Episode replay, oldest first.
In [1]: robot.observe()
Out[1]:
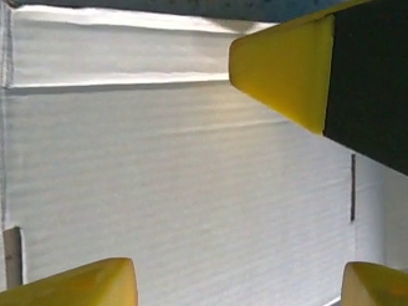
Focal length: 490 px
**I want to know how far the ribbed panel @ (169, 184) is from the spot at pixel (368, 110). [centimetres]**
9.4

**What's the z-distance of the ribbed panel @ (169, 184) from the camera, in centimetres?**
20.2

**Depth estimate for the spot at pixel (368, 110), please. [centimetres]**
13.5

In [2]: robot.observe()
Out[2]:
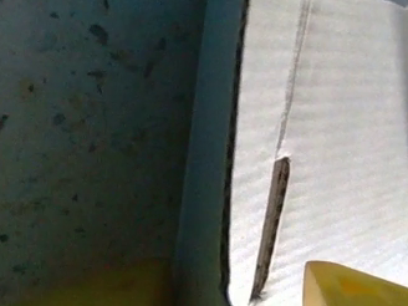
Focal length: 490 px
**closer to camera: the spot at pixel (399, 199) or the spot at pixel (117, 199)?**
spot at pixel (117, 199)

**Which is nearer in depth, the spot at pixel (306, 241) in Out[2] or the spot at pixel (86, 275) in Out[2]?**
spot at pixel (86, 275) in Out[2]

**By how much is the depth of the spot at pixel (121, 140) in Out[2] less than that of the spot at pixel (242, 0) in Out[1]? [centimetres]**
12.8

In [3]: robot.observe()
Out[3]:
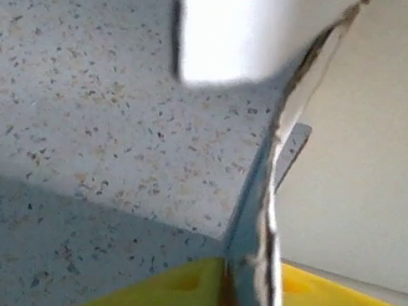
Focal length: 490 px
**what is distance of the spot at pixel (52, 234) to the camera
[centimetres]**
17.3

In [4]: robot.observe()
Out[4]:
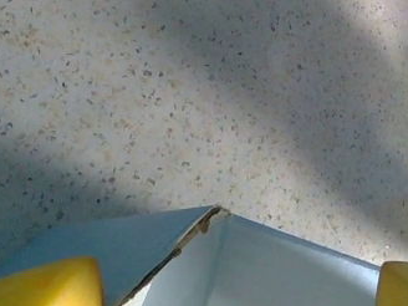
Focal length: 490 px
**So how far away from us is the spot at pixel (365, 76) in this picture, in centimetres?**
35.1

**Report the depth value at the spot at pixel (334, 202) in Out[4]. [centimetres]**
31.7

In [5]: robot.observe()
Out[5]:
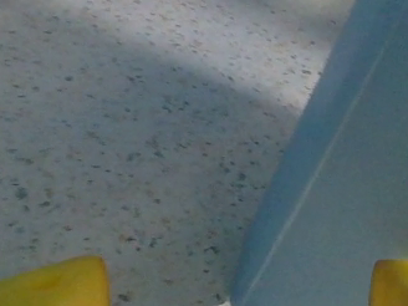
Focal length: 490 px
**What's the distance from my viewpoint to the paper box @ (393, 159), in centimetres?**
8.5

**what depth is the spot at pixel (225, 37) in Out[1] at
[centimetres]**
21.2

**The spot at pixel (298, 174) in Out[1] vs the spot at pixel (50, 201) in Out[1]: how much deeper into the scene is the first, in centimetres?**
8.5

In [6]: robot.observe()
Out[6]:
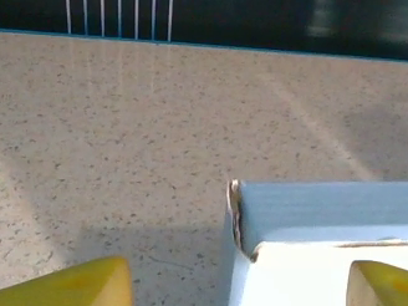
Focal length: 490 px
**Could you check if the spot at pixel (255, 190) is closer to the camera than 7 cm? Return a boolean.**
false

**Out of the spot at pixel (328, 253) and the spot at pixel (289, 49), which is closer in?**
spot at pixel (328, 253)

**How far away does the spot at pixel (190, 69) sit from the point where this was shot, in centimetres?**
47.2

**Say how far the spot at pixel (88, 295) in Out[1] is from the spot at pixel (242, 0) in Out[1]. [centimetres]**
17.0

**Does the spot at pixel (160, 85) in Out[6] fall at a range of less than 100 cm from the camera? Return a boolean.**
true

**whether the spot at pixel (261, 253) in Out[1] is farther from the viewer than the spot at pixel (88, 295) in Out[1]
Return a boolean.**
true

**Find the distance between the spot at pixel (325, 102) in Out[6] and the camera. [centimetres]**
44.2

